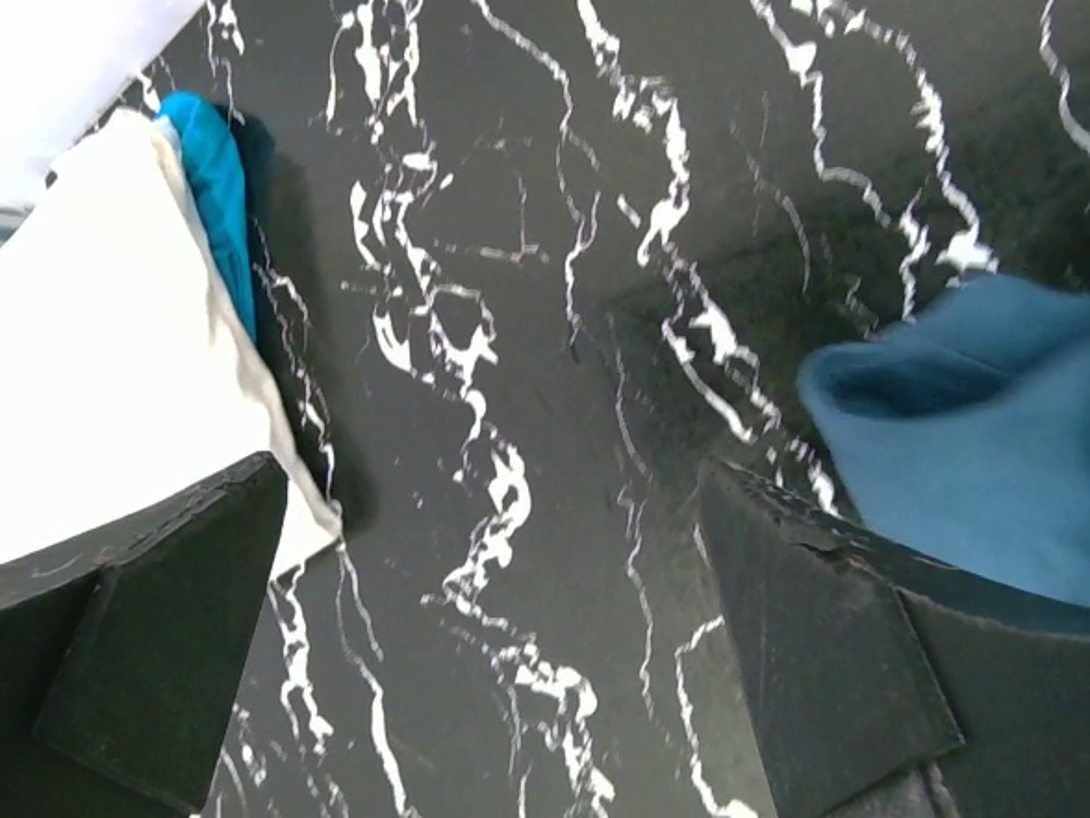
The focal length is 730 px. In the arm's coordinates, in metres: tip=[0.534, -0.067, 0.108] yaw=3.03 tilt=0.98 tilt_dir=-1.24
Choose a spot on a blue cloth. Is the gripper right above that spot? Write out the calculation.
Blue cloth: at (961, 390)
Going straight down, the gripper lands at: (653, 439)
Error right in the picture ≈ 0.083 m
Error up in the picture ≈ 0.018 m
Picture right, in the arm's axes = (cos(yaw), sin(yaw)) = (cos(3.03), sin(3.03)) = (-0.994, 0.111)
Picture up, in the arm's axes = (-sin(yaw), cos(yaw)) = (-0.111, -0.994)
Move = error right × picture right + error up × picture up = 0.083 × (-0.994, 0.111) + 0.018 × (-0.111, -0.994) = (-0.085, -0.009) m
Goal = tip + move = (0.534, -0.067) + (-0.085, -0.009) = (0.449, -0.076) m
Length of the move = √((-0.085)² + (-0.009)²) = 0.085 m
Lined up (within 0.02 m)? 0.085 ≥ 0.02, so no
